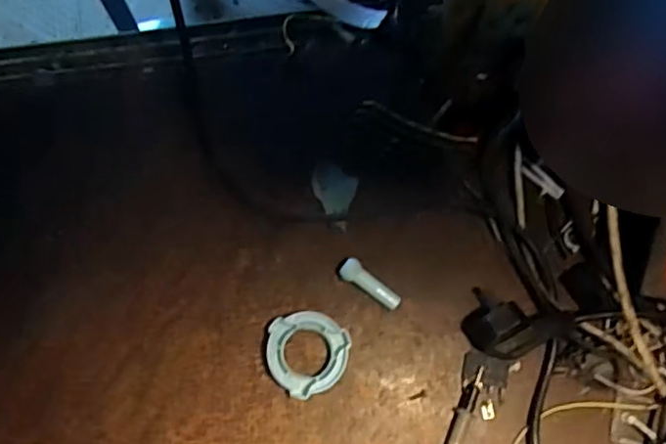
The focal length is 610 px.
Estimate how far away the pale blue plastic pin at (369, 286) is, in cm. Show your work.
Opposite edges: (342, 262), (395, 309)
Actual size ≈ 4.9 cm
Size in pixels = sqrt((395 - 342)^2 + (309 - 262)^2) = 71 px
Depth = focal length * actual size / size in pixels = 610 * 4.9 / 71 = 42.1 cm
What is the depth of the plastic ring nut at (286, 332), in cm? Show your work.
Opposite edges: (305, 310), (305, 400)
Actual size ≈ 6.1 cm
Size in pixels = 400 - 310 = 90 px
Depth = focal length * actual size / size in pixels = 610 * 6.1 / 90 = 41.3 cm
